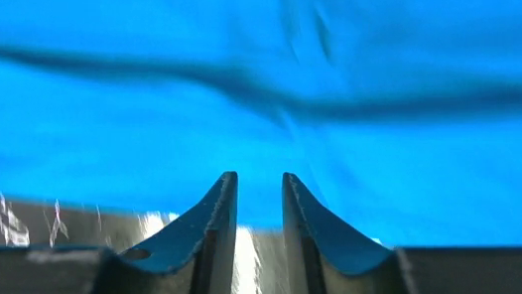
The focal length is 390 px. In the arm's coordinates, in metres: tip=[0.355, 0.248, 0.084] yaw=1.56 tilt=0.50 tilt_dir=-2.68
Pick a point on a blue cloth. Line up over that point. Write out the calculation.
Blue cloth: at (370, 43)
Going straight down, the gripper lands at: (290, 116)
Gap right in the image ≈ 0.038 m
Gap up in the image ≈ 0.041 m
Image right, in the arm's axes = (cos(yaw), sin(yaw)) = (cos(1.56), sin(1.56)) = (0.011, 1.000)
Image up, in the arm's axes = (-sin(yaw), cos(yaw)) = (-1.000, 0.011)
Move = gap right × image right + gap up × image up = 0.038 × (0.011, 1.000) + 0.041 × (-1.000, 0.011) = (-0.041, 0.038) m
Goal = tip + move = (0.355, 0.248) + (-0.041, 0.038) = (0.314, 0.286) m
Length of the move = √((-0.041)² + 0.038²) = 0.056 m
Already lined up (within 0.02 m)? 0.056 ≥ 0.02, so no
